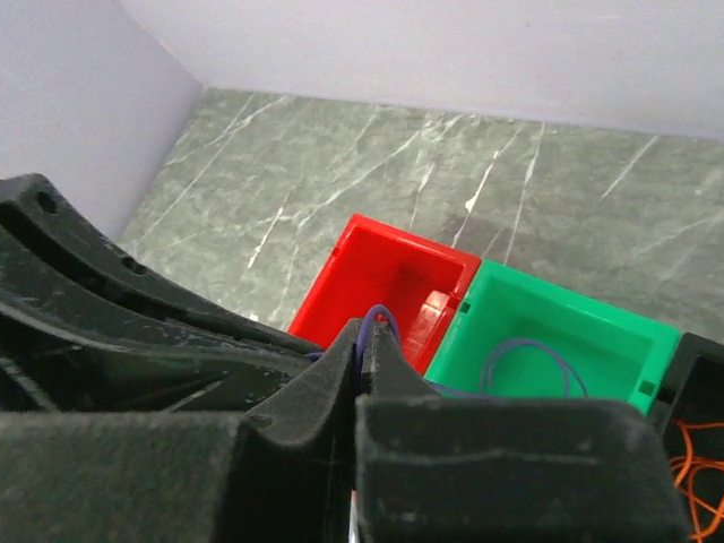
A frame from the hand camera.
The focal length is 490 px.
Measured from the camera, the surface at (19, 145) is 62.9 cm away.
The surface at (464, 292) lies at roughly 31.7 cm from the camera.
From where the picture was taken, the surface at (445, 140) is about 47.5 cm away.
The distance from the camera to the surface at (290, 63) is 57.4 cm.
